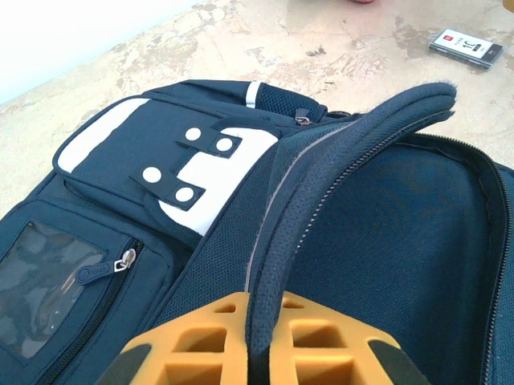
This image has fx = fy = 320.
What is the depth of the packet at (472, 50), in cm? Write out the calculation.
Real size ≈ 9.1 cm
Edges: (434, 38), (497, 58)
Size in the image = √((497 − 434)² + (58 − 38)²) = 66 px
Distance = focal length × real size / size in the image = 320 × 9.1 / 66 = 44.1 cm
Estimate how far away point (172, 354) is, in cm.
6.0
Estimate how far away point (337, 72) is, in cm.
45.4
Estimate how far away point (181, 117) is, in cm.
27.6
